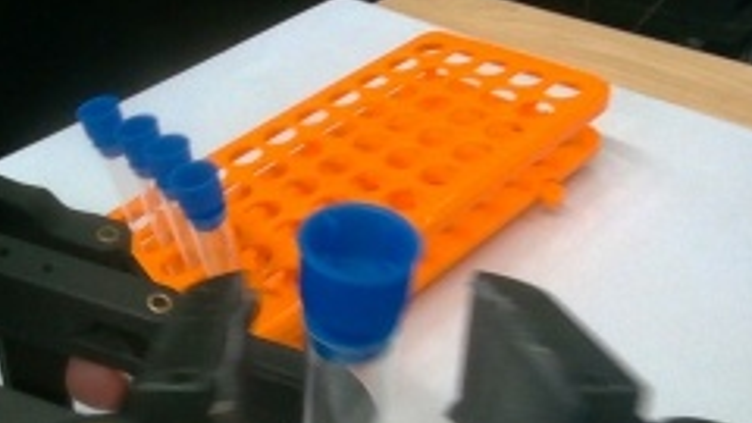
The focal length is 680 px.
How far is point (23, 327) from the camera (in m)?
0.143
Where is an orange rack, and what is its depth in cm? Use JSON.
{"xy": [446, 136], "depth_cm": 32.9}
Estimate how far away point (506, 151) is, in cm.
30.8
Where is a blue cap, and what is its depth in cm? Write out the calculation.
Position in the image: (358, 239)
Opposite edges: (358, 205), (358, 361)
Size in the image = 361 - 205 = 156 px
Real size ≈ 2.1 cm
Depth = focal length · real size / size in the image = 680 · 2.1 / 156 = 9.2 cm
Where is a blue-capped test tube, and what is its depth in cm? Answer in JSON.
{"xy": [195, 186], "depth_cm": 21.4}
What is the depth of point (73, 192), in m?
0.444
